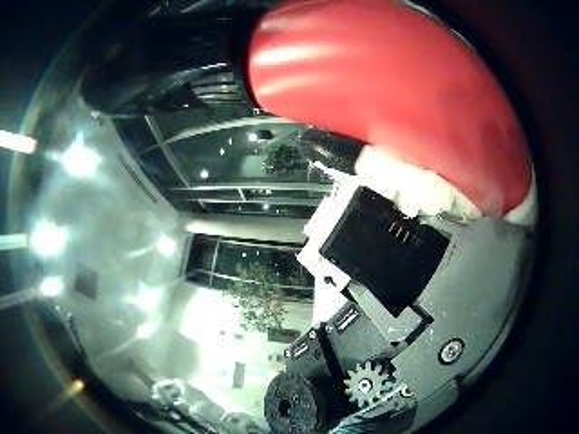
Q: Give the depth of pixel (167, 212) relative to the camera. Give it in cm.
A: Roughly 295.6 centimetres from the viewpoint.
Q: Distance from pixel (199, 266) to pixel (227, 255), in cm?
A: I get 100.0 centimetres.
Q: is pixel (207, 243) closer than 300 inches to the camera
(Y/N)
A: Y
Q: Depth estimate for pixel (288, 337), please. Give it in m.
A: Pixel (288, 337) sits about 2.503 metres away.
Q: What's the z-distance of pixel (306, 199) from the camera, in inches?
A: That's 118.3 inches.
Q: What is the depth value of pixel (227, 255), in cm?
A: It's 407.7 centimetres away.
